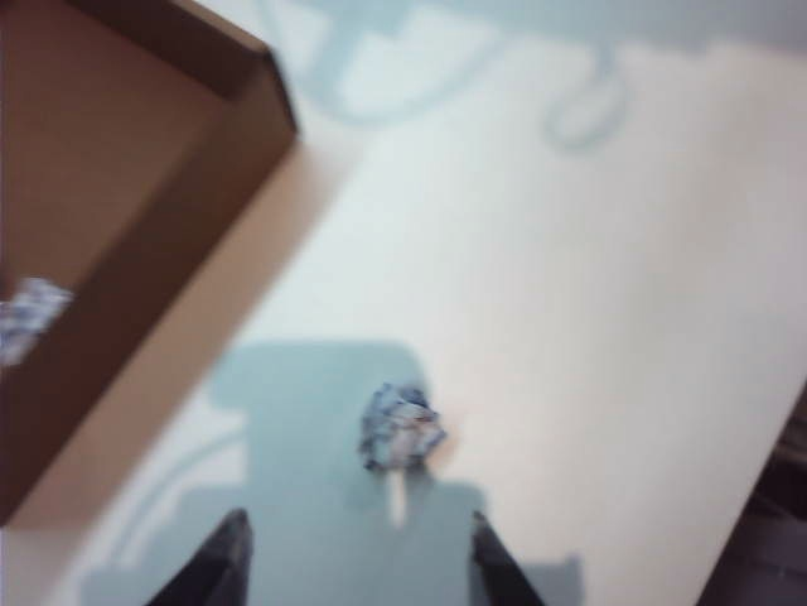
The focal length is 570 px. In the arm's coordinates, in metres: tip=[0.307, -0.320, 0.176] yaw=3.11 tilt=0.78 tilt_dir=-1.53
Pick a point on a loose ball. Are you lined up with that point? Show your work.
Loose ball: at (401, 428)
Where the gripper would land if lowered straight down: (413, 491)
Error right in the picture ≈ -0.004 m
Error up in the picture ≈ 0.024 m
Picture right, in the arm's axes = (cos(yaw), sin(yaw)) = (cos(3.11), sin(3.11)) = (-1.000, 0.032)
Picture up, in the arm's axes = (-sin(yaw), cos(yaw)) = (-0.032, -1.000)
Move = error right × picture right + error up × picture up = -0.004 × (-1.000, 0.032) + 0.024 × (-0.032, -1.000) = (0.003, -0.024) m
New position = tip + move = (0.307, -0.320) + (0.003, -0.024) = (0.310, -0.344) m
Length of the move = √(0.003² + (-0.024)²) = 0.024 m
Lined up (within 0.02 m)? 0.024 ≥ 0.02, so no
